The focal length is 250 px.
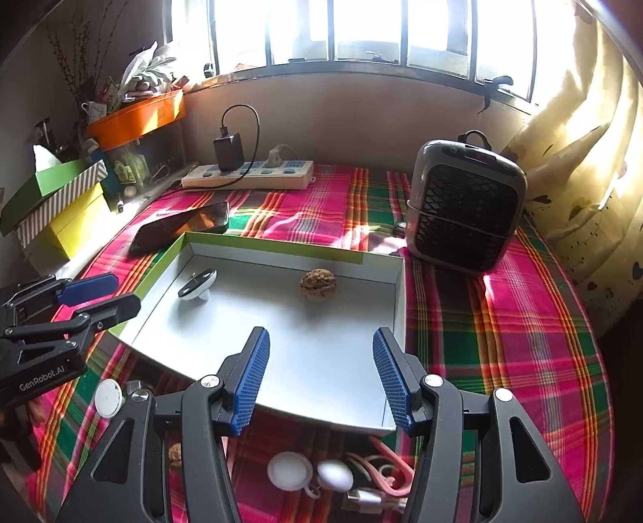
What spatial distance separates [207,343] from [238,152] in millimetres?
359

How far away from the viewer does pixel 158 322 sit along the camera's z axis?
0.207m

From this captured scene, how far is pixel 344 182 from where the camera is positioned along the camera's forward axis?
0.423 m

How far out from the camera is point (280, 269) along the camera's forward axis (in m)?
0.258

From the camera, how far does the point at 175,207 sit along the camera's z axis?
390 millimetres

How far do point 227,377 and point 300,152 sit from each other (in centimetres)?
52.3

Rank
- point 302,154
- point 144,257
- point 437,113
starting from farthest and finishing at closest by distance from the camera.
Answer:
point 302,154
point 437,113
point 144,257

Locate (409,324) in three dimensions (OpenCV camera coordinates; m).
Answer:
(0.079, 0.056, 0.209)

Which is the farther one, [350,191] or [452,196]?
[350,191]

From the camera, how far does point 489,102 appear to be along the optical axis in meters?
0.322

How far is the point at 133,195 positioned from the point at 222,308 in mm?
471

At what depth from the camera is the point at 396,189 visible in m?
0.406

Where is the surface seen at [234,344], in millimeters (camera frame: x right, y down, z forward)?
(-75, 70, 196)

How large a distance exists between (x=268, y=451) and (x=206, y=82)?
2.312 feet

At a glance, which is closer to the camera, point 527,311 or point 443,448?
point 443,448

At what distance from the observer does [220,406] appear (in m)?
0.066

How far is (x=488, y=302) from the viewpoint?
21.9 cm

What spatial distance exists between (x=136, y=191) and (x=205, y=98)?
0.280 metres

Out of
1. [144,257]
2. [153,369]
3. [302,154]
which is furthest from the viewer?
[302,154]

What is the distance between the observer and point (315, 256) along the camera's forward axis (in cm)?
24.0

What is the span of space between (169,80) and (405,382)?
649mm

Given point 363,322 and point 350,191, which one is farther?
point 350,191

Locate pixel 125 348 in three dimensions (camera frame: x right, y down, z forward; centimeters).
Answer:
(-20.1, 8.7, 18.4)
